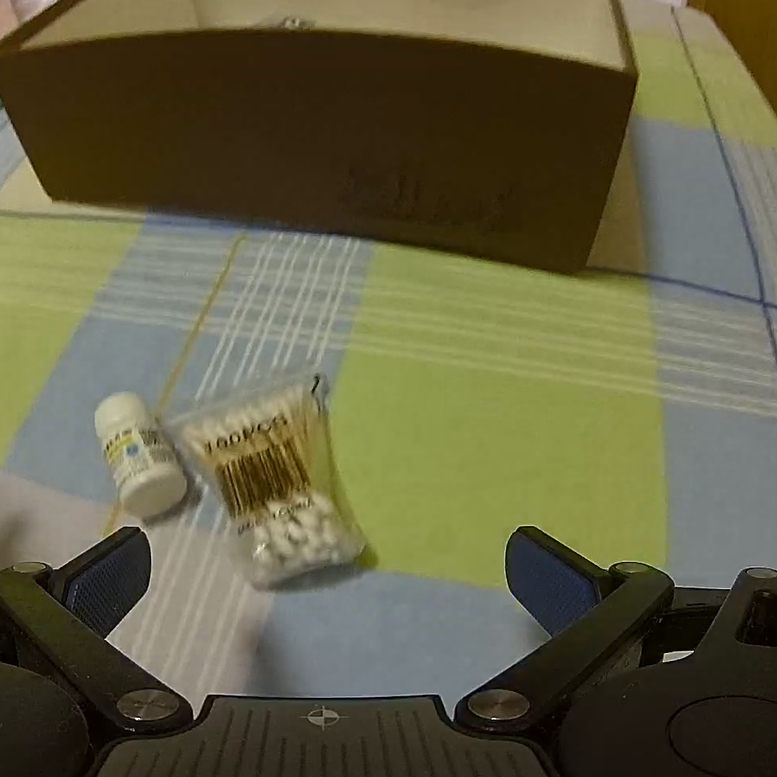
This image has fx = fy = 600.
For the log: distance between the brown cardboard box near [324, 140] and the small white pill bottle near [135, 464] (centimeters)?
16.7
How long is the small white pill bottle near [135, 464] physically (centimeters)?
5.4
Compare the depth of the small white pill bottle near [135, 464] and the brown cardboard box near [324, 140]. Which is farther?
brown cardboard box
